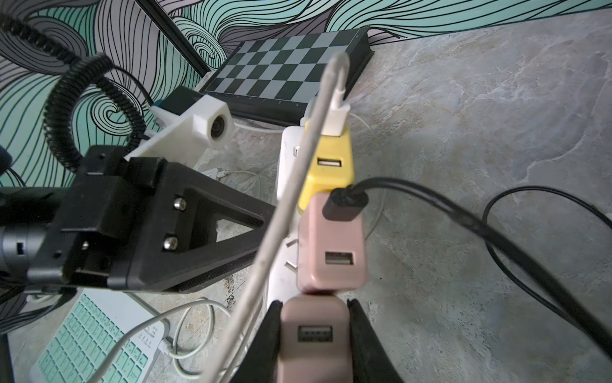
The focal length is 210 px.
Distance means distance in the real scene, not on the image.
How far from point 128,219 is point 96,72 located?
0.088 meters

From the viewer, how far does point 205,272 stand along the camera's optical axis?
0.130 meters

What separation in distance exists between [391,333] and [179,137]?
8.92 inches

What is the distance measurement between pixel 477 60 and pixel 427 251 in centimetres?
24.4

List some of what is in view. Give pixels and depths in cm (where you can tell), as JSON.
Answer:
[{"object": "yellow charger", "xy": [331, 175], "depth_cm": 8.9}, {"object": "white plug", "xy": [337, 119]}, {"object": "black plug", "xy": [344, 205], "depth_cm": 8.1}]

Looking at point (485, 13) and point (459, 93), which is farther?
point (485, 13)

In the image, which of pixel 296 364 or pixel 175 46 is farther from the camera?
pixel 175 46

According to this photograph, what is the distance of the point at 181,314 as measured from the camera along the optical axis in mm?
277

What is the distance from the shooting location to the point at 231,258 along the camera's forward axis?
0.409ft

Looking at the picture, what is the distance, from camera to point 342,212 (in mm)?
84

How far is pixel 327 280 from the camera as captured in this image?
0.081m

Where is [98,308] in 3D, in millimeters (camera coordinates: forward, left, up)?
(345, 344, -178)

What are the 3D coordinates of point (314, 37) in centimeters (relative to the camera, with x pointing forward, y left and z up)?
(39.7, -0.6, 26.2)

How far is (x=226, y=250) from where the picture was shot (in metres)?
0.124

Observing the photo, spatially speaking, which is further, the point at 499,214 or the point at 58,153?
the point at 499,214

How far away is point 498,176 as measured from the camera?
8.04 inches

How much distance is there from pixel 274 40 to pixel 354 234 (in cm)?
50.2

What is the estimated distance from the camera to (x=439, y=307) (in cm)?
17.6
